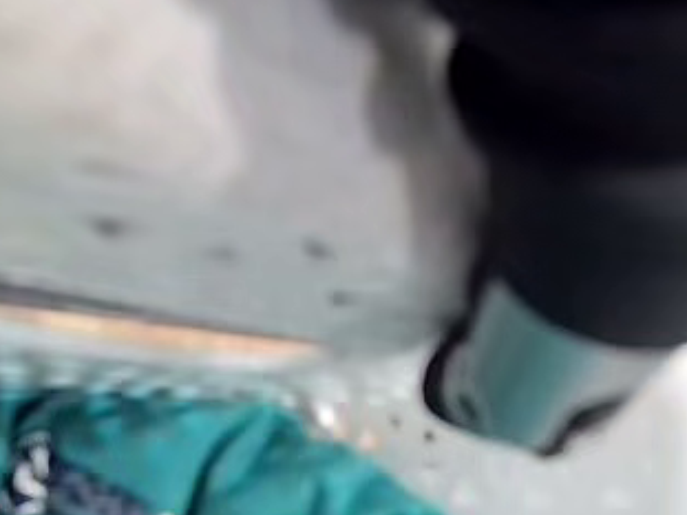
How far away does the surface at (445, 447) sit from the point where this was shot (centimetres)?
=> Looks like 15.2 centimetres.
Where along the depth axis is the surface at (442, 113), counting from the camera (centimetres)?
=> 6.9 centimetres or so.
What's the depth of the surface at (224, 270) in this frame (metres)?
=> That's 0.066 metres.
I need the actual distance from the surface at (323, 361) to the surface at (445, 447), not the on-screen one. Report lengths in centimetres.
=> 6.4 centimetres
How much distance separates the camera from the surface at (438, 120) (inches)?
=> Its depth is about 2.7 inches.
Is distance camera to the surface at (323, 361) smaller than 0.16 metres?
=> yep
